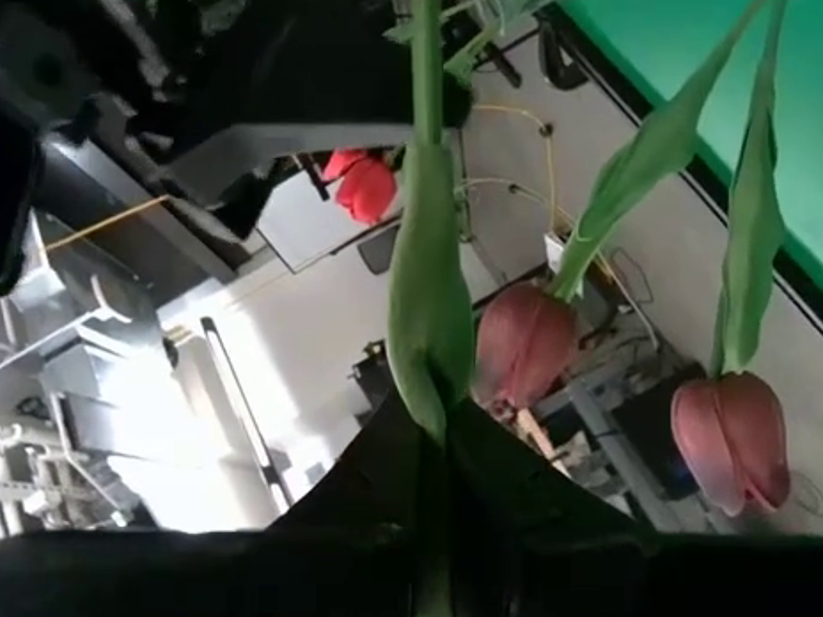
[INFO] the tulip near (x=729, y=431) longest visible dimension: 47 mm.
